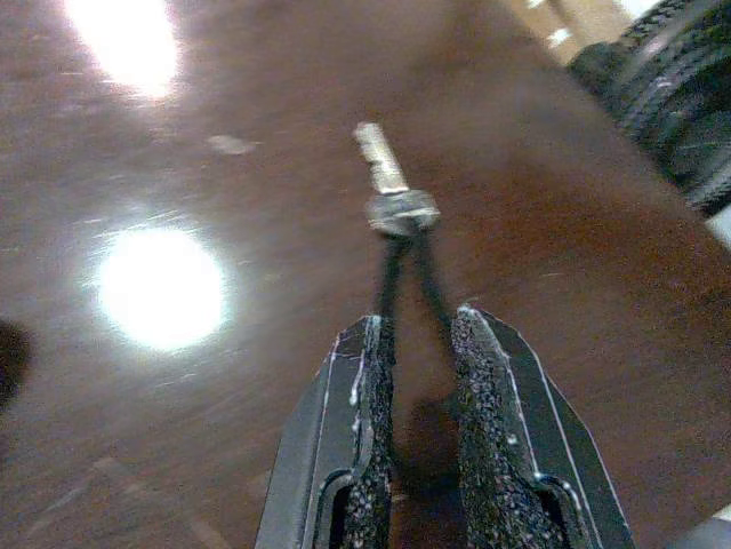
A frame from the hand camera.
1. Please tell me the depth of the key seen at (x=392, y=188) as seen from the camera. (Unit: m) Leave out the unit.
0.168
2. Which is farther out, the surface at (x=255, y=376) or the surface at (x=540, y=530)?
surface at (x=255, y=376)
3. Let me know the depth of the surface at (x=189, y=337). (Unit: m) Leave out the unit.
0.144
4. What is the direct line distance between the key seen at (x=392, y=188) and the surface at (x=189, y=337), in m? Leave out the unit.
0.086
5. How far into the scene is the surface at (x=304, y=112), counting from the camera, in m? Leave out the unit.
0.187
